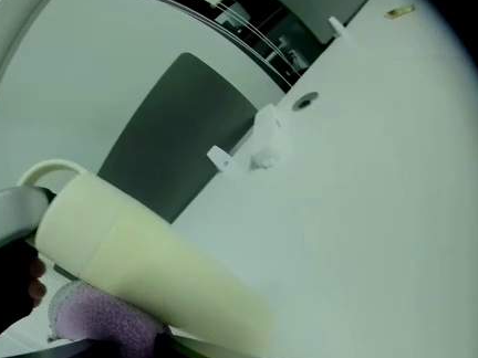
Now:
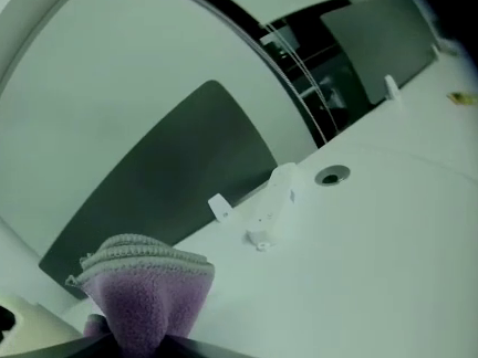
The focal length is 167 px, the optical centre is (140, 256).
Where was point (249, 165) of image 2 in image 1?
[234, 118]
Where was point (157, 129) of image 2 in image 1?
[148, 103]
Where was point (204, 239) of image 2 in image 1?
[213, 189]
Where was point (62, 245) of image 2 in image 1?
hidden
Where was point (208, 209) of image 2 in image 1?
[209, 162]
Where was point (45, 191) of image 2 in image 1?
hidden
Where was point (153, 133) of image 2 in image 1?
[144, 106]
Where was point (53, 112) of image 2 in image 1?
[43, 119]
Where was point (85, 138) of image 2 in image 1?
[78, 136]
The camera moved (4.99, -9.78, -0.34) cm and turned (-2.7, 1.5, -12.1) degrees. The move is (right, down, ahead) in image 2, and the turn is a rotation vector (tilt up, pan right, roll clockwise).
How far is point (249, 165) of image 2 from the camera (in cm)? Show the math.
Same point in image 1: (234, 118)
Lens distortion: too large to triangulate
Estimated depth ≈ 28.8 cm
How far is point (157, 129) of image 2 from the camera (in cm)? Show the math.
Same point in image 1: (148, 103)
Lens distortion: too large to triangulate
Estimated depth ≈ 29.4 cm
